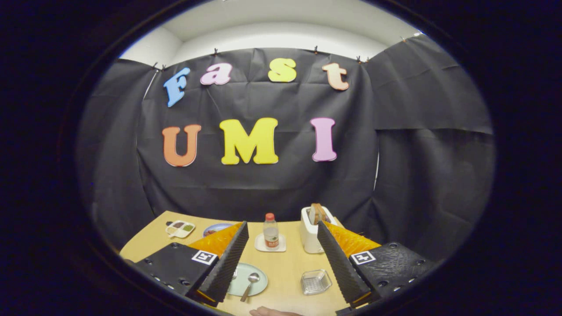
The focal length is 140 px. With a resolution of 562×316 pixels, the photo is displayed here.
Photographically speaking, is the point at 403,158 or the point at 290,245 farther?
the point at 403,158

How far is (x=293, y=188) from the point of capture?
86.0cm

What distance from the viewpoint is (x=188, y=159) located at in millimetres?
768

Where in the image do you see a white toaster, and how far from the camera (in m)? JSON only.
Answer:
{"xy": [312, 230], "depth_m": 0.441}

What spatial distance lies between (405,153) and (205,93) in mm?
1314

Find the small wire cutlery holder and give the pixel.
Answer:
(315, 281)

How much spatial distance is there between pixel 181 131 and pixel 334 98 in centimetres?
106.2

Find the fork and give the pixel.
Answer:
(235, 274)

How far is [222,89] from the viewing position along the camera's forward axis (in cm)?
75.7

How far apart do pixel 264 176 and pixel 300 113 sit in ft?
1.629

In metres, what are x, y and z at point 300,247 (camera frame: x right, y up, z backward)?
(0.069, -0.445, -0.518)

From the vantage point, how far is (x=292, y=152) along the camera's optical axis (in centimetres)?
84.6

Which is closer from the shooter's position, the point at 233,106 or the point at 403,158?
the point at 403,158

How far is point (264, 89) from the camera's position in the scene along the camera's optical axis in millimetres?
792

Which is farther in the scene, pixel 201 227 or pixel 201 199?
pixel 201 199

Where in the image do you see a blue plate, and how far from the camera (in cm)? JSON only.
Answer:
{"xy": [215, 228], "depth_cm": 60.7}

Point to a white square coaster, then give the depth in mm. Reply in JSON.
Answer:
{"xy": [280, 247], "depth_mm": 516}

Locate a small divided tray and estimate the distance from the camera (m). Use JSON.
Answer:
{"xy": [180, 228], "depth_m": 0.519}

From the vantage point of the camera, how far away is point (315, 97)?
82.4cm

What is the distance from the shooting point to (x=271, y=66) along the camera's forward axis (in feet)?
2.563

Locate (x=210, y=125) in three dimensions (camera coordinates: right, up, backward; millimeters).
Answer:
(-469, 257, -776)

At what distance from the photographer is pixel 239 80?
765 millimetres

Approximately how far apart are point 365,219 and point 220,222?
3.285ft
